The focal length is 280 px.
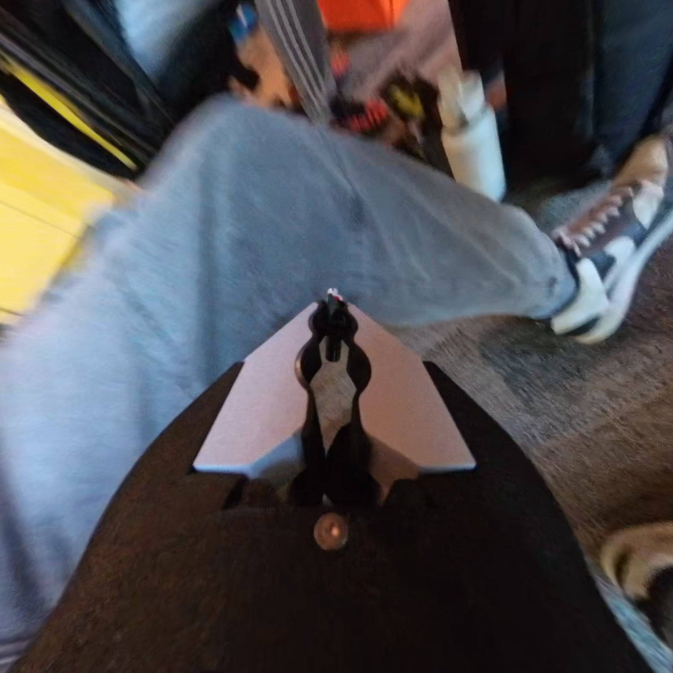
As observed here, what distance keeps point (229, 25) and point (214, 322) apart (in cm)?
100.4

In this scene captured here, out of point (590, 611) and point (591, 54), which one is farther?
point (591, 54)

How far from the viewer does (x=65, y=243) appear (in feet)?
5.14

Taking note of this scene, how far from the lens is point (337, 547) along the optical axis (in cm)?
4.9

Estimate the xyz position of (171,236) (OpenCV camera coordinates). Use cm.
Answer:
(-9.3, -5.6, 15.9)

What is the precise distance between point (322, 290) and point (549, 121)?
59.9 cm

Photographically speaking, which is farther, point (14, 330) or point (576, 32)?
point (576, 32)

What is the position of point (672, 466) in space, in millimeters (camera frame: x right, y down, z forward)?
(463, 179, 389)

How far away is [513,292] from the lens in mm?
204

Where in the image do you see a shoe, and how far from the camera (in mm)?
[611,255], 404 mm

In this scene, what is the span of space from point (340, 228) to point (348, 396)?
59.7cm

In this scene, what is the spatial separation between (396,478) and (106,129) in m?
1.04

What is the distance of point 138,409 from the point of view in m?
0.15

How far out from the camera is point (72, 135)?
805 millimetres

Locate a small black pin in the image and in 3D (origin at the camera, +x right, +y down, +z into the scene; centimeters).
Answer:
(332, 342), at (-0.2, 0.3, 13.2)

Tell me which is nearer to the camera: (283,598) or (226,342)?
(283,598)

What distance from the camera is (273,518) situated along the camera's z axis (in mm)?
51

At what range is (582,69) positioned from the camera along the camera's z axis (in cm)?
38.7

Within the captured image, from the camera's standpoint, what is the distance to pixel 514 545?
0.05m
